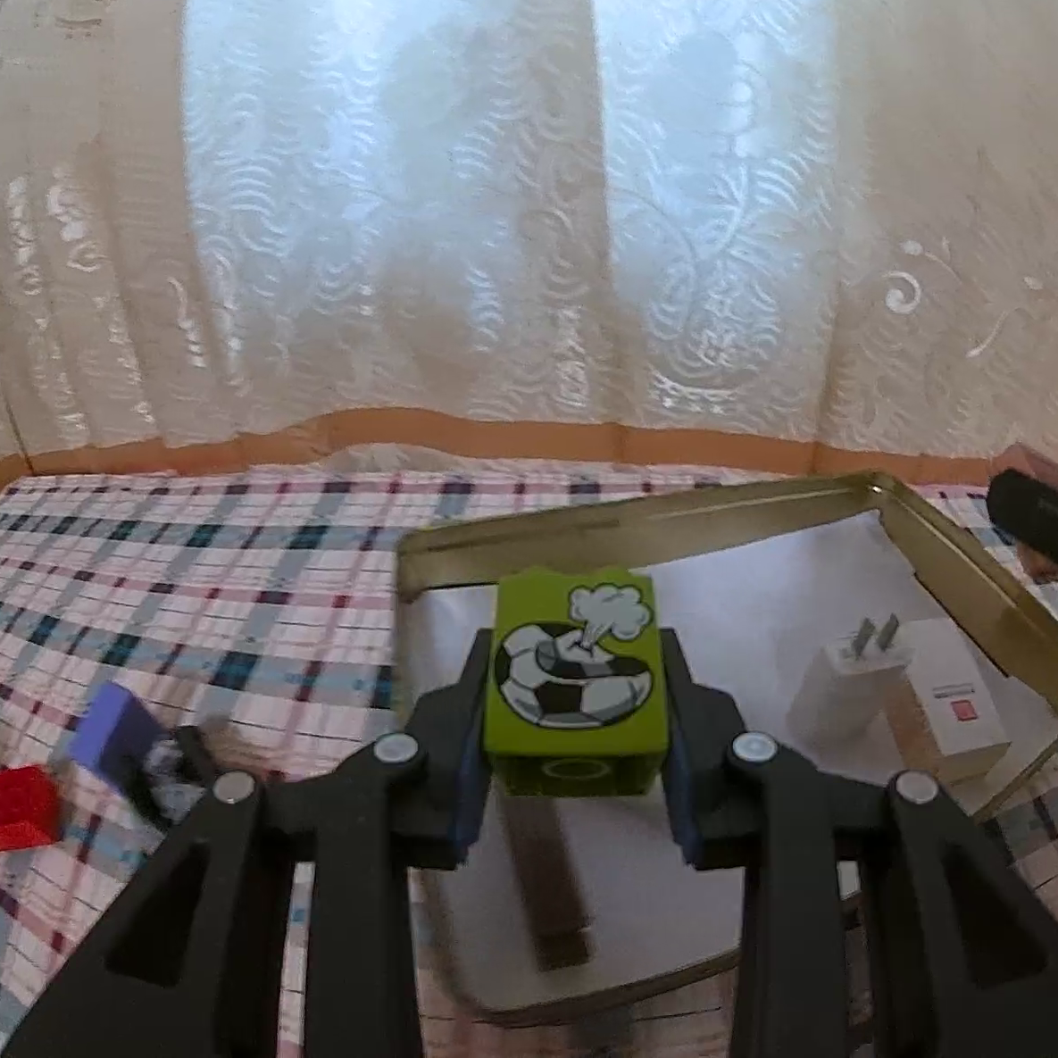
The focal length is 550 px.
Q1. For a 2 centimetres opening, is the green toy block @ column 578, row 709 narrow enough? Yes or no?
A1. no

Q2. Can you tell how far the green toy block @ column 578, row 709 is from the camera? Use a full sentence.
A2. From the lens, the green toy block @ column 578, row 709 is about 8.8 centimetres away.

